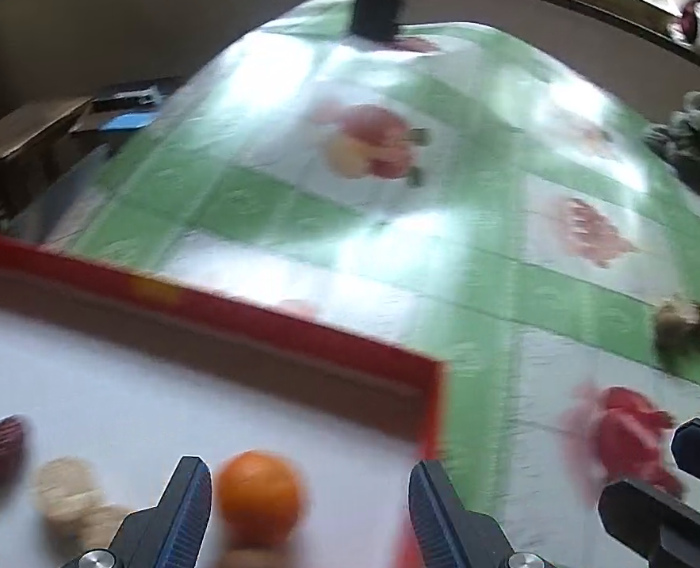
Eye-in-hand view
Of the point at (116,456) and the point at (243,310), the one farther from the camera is the point at (243,310).
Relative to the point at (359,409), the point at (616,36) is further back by 86.6 cm.
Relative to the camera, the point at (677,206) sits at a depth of 43.0 cm.
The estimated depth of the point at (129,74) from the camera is 138.9 cm.
